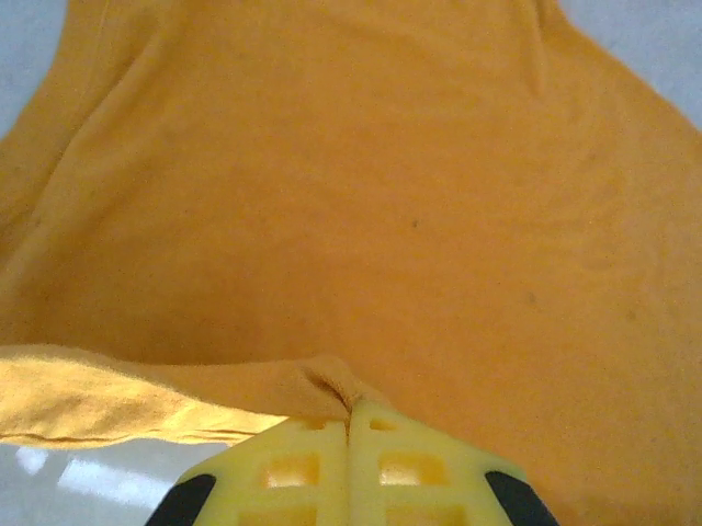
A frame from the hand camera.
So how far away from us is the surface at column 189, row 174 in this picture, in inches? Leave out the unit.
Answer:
9.2
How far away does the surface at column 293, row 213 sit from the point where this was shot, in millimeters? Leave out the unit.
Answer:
256
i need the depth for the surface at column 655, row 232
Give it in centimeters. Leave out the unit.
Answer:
35.5
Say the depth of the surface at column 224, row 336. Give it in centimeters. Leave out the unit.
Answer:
24.4
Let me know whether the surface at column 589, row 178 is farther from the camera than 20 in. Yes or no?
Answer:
No
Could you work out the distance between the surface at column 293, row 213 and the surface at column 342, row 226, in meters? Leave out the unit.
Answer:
0.032
